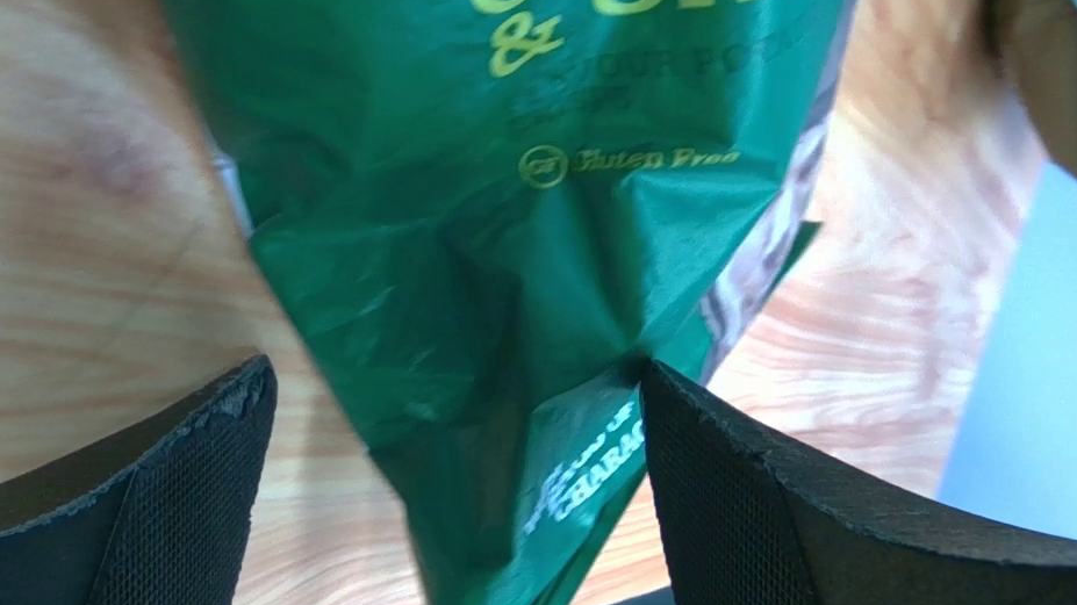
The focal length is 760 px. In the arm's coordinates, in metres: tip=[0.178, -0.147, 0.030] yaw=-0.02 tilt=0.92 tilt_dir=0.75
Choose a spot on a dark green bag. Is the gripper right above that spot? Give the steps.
Dark green bag: at (505, 43)
Going straight down, the gripper lands at: (452, 377)
Error right in the picture ≈ -0.012 m (measured in the arm's xy plane; from this camera angle, the point appears right of the landing spot)
Error up in the picture ≈ 0.063 m
Picture right, in the arm's axes = (cos(yaw), sin(yaw)) = (cos(-0.02), sin(-0.02)) = (1.000, -0.020)
Picture up, in the arm's axes = (-sin(yaw), cos(yaw)) = (0.020, 1.000)
Move = error right × picture right + error up × picture up = -0.012 × (1.000, -0.020) + 0.063 × (0.020, 1.000) = (-0.011, 0.063) m
New position = tip + move = (0.178, -0.147) + (-0.011, 0.063) = (0.167, -0.084) m
Length of the move = √((-0.011)² + 0.063²) = 0.064 m
Lined up (within 0.02 m)? 0.064 ≥ 0.02, so no
